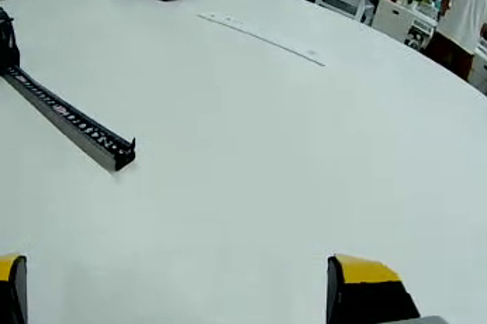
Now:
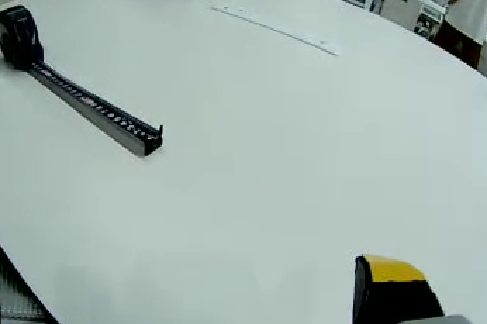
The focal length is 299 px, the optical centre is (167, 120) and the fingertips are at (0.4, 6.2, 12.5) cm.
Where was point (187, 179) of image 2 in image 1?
[160, 196]
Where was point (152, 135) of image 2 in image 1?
[124, 149]
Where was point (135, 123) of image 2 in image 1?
[107, 135]
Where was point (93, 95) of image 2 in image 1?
[66, 103]
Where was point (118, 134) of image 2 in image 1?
[90, 146]
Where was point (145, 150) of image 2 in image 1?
[116, 164]
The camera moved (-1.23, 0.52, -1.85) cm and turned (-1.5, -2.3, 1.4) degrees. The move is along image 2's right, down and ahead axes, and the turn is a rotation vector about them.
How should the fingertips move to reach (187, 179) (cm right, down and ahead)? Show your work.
In image 1: (160, 196)
Lens distortion: too large to triangulate
Depth ≈ 26.5 cm
Right of the camera = (x - centre x) × depth / focal length = (187 - 167) × 26.5 / 299 = 1.8 cm
Down from the camera = (y - centre y) × depth / focal length = (179 - 120) × 26.5 / 299 = 5.2 cm
From the fingertips = (right, down, depth) - fingertips = (1.8, 5.2, 26.5) - (0.4, 6.2, 12.5) = (1.4, -1.0, 14.0) cm
Between the fingers? no
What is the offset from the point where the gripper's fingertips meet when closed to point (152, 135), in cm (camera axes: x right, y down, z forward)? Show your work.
In image 1: (124, 149)
Lens distortion: small
Without the rotation = (124, 149) rotated by (1.5, 2.3, -1.4) degrees = (137, 142)
Disparity in x = 137 - 152 = -15 px
Pixels from centre = 137 - 167 = -30 px
Depth = (focal length × move right - pixels from centre × move ahead) / disparity = (299 × (-1.23) - (-30) × (-1.85)) / (-15) = (-367.77 - 55.5) / (-15) = -423.27 / (-15) = 28.2 cm
Right of the camera = (x - centre x) × depth / focal length = (152 - 167) × 28.2 / 299 = -1.4 cm
Down from the camera = (y - centre y) × depth / focal length = (135 - 120) × 28.2 / 299 = 1.4 cm
From the fingertips = (right, down, depth) - fingertips = (-1.4, 1.4, 28.2) - (0.4, 6.2, 12.5) = (-1.8, -4.8, 15.7) cm
Between the fingers? no
